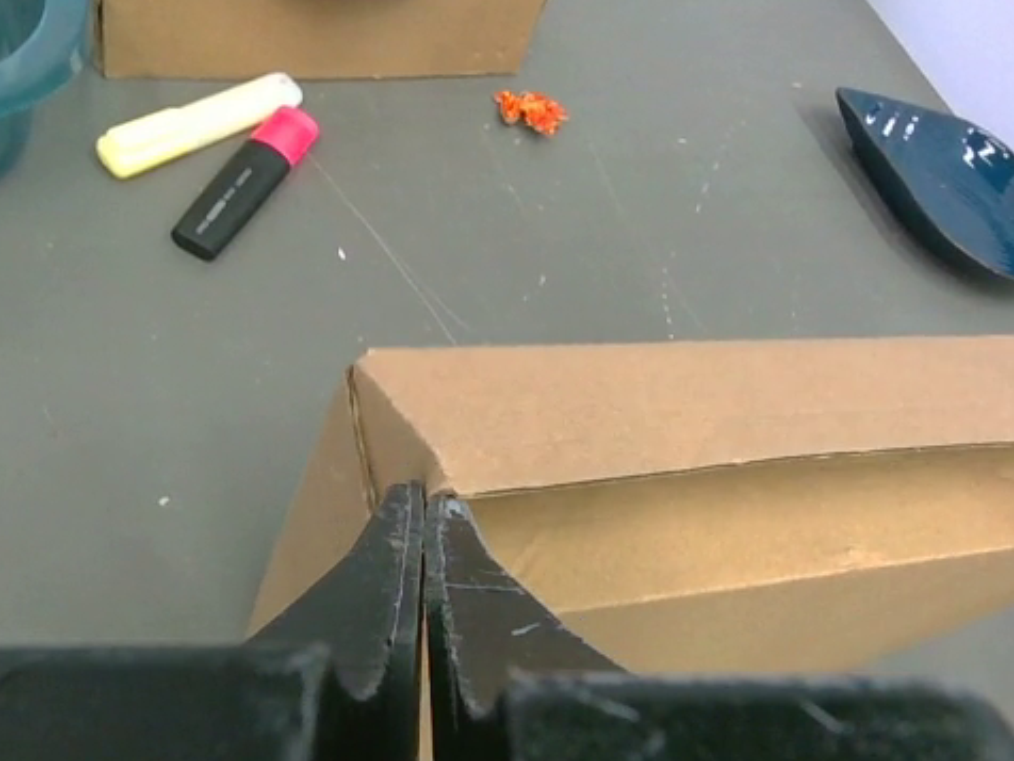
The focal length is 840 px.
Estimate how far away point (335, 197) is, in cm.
44.6
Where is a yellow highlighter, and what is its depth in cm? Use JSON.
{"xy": [160, 137], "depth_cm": 41.1}
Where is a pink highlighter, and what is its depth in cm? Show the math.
Pixel: (250, 175)
Edge pixels: (225, 164), (265, 199)
Apparent size = √((265 - 225)² + (199 - 164)²) = 53 px
Actual size ≈ 2.7 cm
Distance from the camera = focal length · actual size / apparent size = 840 · 2.7 / 53 = 42.8 cm
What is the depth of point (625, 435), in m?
0.168
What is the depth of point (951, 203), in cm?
61.0
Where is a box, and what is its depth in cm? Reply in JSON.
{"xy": [180, 13], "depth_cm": 42.0}
